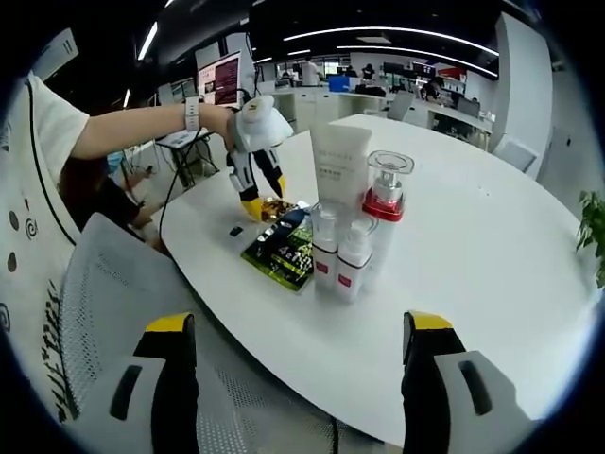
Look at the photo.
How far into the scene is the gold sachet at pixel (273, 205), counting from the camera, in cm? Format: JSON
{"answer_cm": 39.1}
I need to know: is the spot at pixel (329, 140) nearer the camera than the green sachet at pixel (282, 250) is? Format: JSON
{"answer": true}
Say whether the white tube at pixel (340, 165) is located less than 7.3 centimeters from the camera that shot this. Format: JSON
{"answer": false}
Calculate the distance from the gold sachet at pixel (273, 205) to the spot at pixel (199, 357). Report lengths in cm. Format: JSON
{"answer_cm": 29.8}
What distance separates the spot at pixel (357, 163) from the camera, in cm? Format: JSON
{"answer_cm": 15.7}
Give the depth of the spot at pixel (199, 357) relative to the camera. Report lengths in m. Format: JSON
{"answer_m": 0.185}
